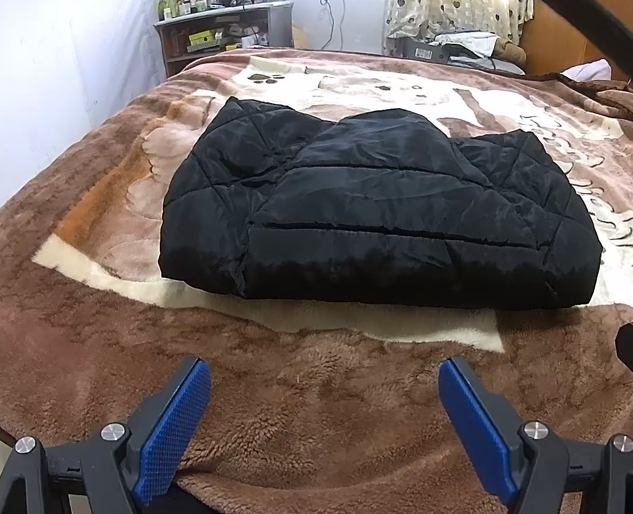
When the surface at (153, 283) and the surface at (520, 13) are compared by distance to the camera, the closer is the surface at (153, 283).
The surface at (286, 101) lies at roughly 80.7 centimeters from the camera.
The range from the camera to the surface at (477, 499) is 19.7 centimeters.
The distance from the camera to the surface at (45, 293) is 35.1 centimeters.
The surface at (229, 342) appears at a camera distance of 33.2 centimeters.
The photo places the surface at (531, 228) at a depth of 32.0 centimeters.
